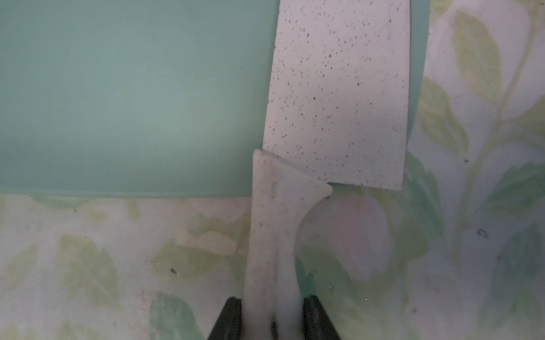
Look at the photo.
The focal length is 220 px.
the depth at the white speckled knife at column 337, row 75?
11.8 centimetres
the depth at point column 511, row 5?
13.7 centimetres
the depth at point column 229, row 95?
11.1 centimetres
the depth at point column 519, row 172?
13.0 centimetres
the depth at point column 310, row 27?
12.0 centimetres
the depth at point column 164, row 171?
10.5 centimetres
